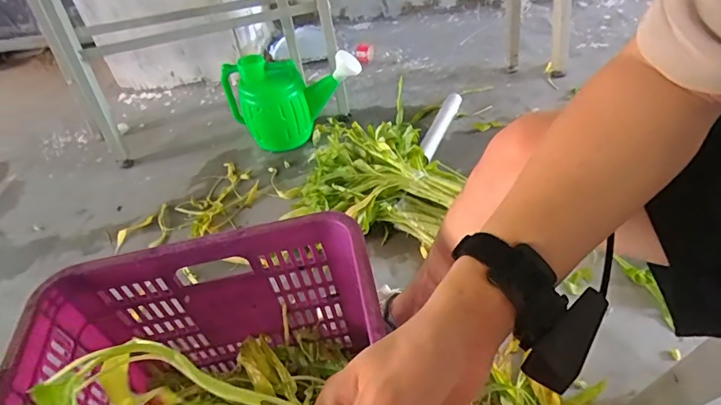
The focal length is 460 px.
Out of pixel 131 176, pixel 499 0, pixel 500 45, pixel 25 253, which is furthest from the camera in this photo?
pixel 499 0

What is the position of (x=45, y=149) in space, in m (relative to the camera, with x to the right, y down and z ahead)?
(-1.007, -0.169, 1.458)

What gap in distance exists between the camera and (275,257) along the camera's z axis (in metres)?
0.626

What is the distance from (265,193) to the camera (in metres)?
1.210

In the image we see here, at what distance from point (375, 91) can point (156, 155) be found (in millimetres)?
709

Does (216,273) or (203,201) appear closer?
(216,273)

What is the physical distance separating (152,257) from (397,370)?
424 millimetres

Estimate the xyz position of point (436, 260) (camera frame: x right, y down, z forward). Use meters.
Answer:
(0.105, 0.080, 0.632)

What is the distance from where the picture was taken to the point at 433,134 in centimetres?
127.0

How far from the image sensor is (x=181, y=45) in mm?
1417

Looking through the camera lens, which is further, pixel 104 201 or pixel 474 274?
pixel 104 201

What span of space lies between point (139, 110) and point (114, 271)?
110.0 cm

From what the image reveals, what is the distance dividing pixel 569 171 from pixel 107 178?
1288 mm

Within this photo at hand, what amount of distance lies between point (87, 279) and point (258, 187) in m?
0.664

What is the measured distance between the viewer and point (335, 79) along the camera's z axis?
1.242 m

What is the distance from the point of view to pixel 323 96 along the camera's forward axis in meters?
1.302

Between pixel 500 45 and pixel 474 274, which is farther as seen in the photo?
pixel 500 45

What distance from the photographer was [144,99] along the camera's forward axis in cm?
155.3

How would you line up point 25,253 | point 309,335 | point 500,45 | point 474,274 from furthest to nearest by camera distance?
point 500,45, point 25,253, point 309,335, point 474,274

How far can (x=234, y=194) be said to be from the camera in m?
1.208

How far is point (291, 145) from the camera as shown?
4.285 feet

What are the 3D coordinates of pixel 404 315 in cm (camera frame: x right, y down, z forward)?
(7.1, 18.1, 72.8)

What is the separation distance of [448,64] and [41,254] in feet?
4.310
